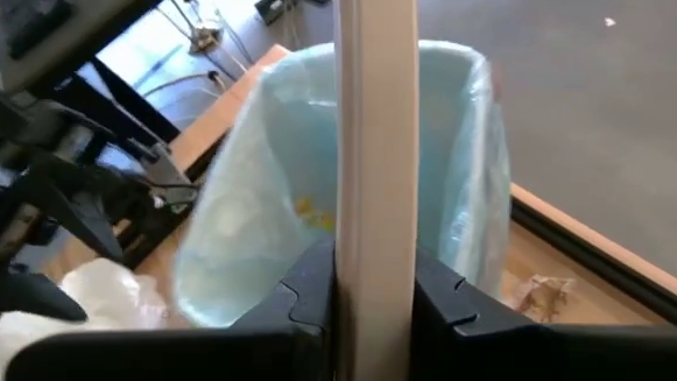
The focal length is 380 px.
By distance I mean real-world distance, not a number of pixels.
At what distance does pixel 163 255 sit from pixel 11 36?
0.555 metres

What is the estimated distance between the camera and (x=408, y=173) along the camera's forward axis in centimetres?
6.9

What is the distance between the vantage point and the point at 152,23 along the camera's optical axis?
2.613 meters

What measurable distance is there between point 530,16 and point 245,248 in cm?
183.1

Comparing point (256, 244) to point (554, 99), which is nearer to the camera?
point (256, 244)

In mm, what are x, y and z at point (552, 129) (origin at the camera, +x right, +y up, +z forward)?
(766, 217, 1366)

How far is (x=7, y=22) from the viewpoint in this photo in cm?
75.5

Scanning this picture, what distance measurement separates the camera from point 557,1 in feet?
5.395

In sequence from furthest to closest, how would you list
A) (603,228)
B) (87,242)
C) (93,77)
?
(603,228) → (93,77) → (87,242)

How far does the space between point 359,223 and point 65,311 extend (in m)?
0.258

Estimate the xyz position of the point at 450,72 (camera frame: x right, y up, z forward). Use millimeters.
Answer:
(73, 77, 247)

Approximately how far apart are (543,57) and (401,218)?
1753 millimetres

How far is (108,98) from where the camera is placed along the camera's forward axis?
2.615 ft

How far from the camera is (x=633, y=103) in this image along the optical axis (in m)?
1.316

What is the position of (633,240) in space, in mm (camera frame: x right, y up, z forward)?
(858, -146, 1117)

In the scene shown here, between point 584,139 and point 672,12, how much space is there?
2.109 ft

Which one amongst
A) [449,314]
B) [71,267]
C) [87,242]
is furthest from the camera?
[71,267]

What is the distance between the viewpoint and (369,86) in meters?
0.069

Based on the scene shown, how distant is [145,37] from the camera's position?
8.504ft

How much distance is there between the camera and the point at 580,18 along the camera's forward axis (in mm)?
1559

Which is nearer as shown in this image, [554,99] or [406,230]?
[406,230]

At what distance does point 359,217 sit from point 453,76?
0.206 meters
